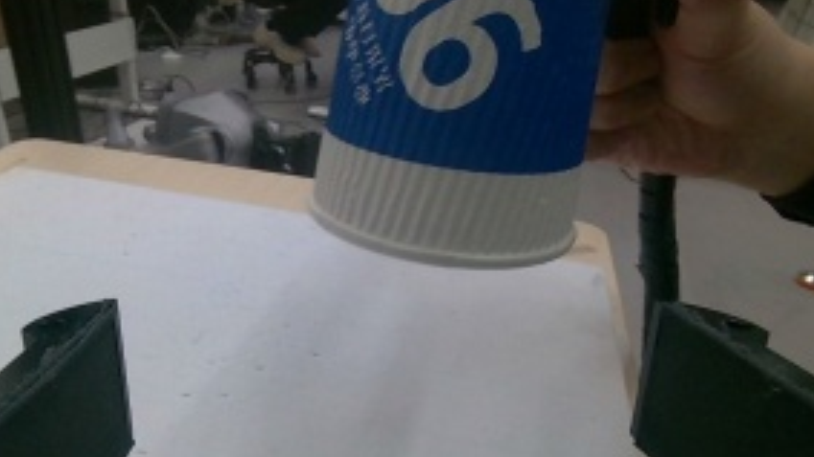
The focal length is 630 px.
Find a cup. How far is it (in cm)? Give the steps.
Location: (461, 110)
Opposite edges: (332, 94), (588, 132)
Size in pixels = sqrt((588 - 332)**2 + (132 - 94)**2) = 259 px
Actual size ~ 6.5 cm
Depth = focal length * actual size / size in pixels = 630 * 6.5 / 259 = 15.8 cm
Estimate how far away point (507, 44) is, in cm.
13.9
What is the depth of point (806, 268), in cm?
198.9
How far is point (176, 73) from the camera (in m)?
3.014
